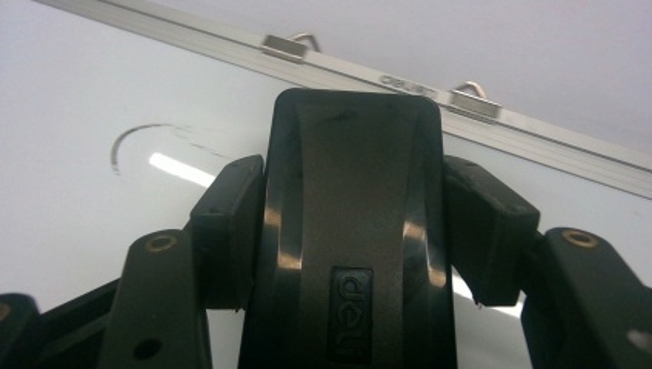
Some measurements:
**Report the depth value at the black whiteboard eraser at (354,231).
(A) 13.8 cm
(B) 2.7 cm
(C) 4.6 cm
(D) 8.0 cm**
D

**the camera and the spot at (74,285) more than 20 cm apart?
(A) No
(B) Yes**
A

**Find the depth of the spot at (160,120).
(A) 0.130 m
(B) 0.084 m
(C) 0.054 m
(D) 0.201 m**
A

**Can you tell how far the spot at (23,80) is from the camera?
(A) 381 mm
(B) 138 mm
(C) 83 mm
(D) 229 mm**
B

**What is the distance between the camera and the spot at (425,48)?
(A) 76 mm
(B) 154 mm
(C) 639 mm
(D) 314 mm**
B

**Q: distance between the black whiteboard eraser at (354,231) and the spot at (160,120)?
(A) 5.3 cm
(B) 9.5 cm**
B

